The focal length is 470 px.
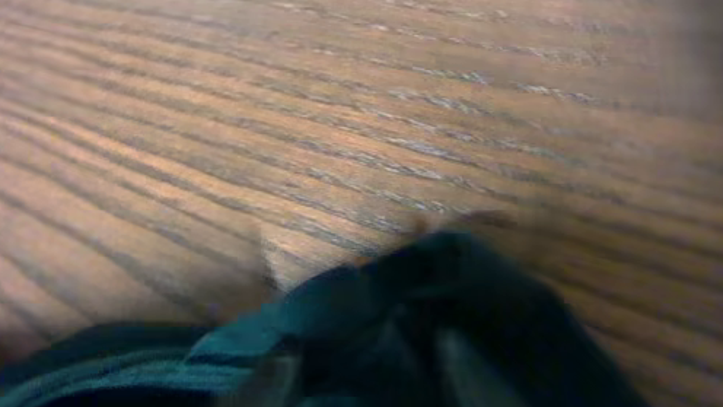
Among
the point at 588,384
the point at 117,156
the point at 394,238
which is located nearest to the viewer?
the point at 588,384

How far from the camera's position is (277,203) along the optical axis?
0.12 metres

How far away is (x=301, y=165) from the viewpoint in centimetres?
12.0

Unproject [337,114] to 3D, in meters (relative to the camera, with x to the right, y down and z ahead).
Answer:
(-0.006, -0.022, 0.118)

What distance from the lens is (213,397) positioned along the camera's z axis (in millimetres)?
112

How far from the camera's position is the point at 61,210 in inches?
5.70

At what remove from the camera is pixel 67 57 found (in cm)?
15.5

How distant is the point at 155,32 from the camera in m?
0.14

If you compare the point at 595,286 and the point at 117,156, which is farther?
the point at 117,156

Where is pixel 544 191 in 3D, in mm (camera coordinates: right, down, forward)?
(39, -2, 99)

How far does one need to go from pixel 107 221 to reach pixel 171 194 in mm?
23

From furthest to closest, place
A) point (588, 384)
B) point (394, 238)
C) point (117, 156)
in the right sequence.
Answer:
point (117, 156)
point (394, 238)
point (588, 384)

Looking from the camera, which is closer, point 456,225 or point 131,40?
point 456,225

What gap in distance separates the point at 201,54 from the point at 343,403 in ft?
0.33

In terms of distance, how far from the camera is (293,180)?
4.71 inches

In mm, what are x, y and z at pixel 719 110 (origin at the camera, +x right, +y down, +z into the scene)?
(71, -18, 90)

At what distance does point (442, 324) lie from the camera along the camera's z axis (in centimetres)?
9.6

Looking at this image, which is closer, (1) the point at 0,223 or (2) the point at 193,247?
(2) the point at 193,247

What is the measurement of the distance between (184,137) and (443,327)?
0.09m

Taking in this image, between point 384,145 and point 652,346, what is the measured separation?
0.07m

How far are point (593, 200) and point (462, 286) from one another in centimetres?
3.2

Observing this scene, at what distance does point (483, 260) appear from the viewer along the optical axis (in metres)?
0.10

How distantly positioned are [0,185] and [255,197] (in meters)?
0.10
